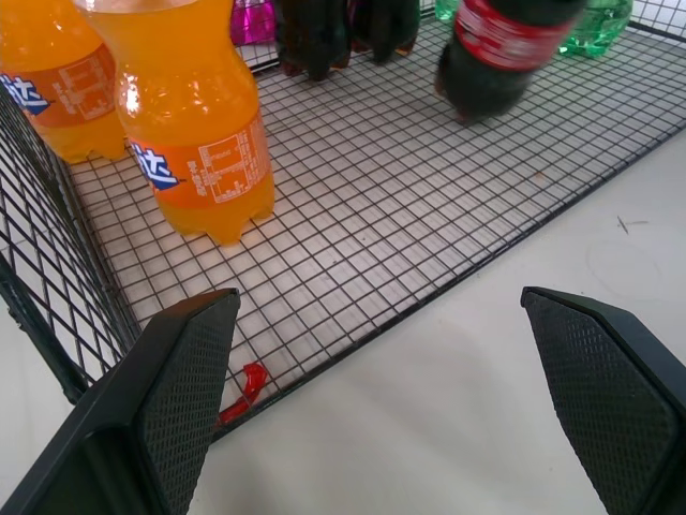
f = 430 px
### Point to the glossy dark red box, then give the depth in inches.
This image doesn't seem to have a glossy dark red box in it.

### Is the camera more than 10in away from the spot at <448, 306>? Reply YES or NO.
NO

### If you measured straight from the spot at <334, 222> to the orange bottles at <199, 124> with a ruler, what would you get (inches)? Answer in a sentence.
The orange bottles at <199, 124> lie at a distance from the spot at <334, 222> of about 3.7in.

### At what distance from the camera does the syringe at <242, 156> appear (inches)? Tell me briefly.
I can't find the syringe in this picture.

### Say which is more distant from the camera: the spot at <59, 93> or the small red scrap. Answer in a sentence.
Of the spot at <59, 93> and the small red scrap, the more remote from the camera is the spot at <59, 93>.

